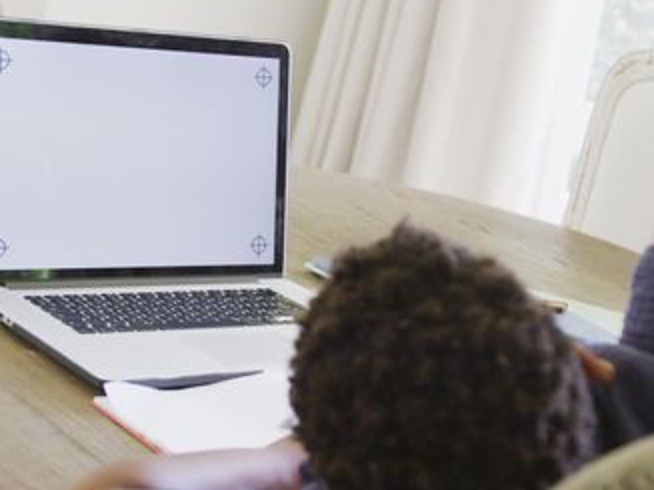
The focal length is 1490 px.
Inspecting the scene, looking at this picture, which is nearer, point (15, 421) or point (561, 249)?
point (15, 421)

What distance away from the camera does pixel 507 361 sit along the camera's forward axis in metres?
0.55

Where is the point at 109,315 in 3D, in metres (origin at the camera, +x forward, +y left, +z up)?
(1.25, 0.18, -0.06)

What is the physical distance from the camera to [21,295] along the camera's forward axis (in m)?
1.26

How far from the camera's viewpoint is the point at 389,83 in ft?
11.6

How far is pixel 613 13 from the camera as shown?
11.2 ft

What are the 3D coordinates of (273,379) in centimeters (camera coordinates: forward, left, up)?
(114, 4, -10)

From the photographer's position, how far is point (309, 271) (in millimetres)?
1498

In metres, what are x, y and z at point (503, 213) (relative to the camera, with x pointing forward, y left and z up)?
(2.00, -0.24, 0.04)

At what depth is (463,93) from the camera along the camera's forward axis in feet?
11.3

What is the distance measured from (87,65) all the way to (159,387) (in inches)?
14.1

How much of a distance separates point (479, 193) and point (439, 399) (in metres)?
2.87

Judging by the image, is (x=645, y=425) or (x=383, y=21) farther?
(x=383, y=21)

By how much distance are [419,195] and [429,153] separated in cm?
143

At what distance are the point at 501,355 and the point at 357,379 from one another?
0.06m

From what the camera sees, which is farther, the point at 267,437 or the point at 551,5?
the point at 551,5

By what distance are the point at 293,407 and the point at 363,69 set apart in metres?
3.04

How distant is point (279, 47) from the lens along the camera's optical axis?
4.69ft

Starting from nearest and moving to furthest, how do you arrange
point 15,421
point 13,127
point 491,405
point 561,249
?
point 491,405 → point 15,421 → point 13,127 → point 561,249

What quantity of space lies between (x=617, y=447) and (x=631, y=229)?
58.7 inches

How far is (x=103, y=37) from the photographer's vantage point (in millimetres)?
1344

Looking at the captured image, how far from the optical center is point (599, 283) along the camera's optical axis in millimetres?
1640

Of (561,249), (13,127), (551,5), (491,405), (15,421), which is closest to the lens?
(491,405)
